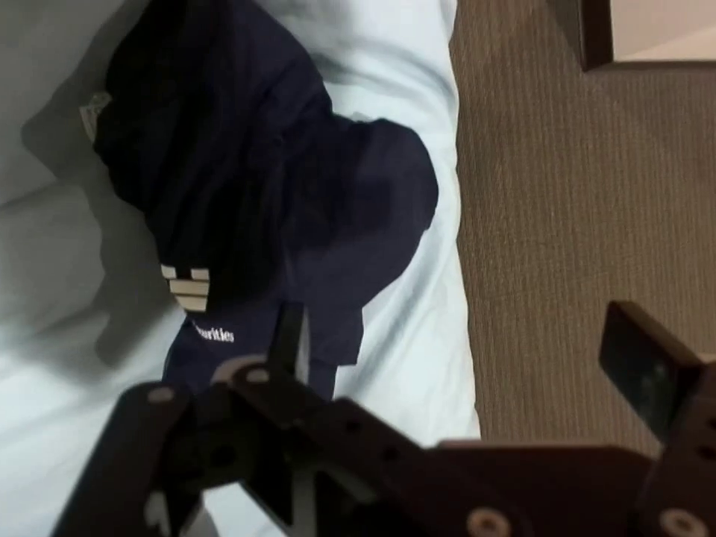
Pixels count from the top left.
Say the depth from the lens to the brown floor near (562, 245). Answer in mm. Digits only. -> 1480
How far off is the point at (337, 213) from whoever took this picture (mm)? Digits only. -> 313
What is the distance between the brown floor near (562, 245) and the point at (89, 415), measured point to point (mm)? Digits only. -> 1362
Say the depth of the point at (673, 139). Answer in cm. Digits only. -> 166.2
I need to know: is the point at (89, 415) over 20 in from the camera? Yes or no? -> No
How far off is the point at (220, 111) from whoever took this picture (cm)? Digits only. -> 30.4
